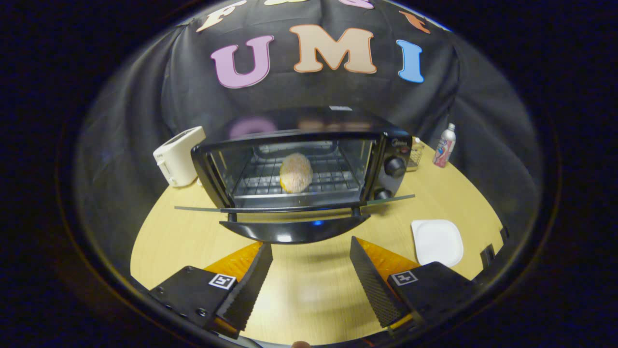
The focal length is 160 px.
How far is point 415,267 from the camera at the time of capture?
0.07m

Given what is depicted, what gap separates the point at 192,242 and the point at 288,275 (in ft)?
0.77

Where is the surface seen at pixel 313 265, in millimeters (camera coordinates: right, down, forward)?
(0, 166, 233)

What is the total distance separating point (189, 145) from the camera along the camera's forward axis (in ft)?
1.32

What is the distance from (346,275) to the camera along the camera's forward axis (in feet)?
0.70

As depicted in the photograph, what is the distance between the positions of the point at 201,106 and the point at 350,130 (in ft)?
2.64

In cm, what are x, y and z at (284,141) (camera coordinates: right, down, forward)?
(-3.6, -5.5, 19.0)

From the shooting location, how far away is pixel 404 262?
0.08 meters

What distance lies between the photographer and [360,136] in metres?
0.20

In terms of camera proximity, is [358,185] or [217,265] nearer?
[217,265]

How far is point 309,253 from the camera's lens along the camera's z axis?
254mm

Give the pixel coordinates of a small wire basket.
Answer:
(415, 155)

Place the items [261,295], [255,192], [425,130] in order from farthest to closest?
[425,130] → [255,192] → [261,295]

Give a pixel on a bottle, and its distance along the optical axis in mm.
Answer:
(444,145), 413 mm

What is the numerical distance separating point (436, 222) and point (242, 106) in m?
0.85

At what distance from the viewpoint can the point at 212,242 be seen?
0.26m

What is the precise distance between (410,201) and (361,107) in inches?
20.77

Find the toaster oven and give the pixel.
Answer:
[304, 166]

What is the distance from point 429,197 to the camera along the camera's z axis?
1.128ft

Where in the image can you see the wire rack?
(333, 179)

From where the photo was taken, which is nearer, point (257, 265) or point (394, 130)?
point (257, 265)

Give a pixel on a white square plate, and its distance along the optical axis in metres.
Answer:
[437, 241], 0.228 metres

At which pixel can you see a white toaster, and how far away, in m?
[178, 155], 0.357 m
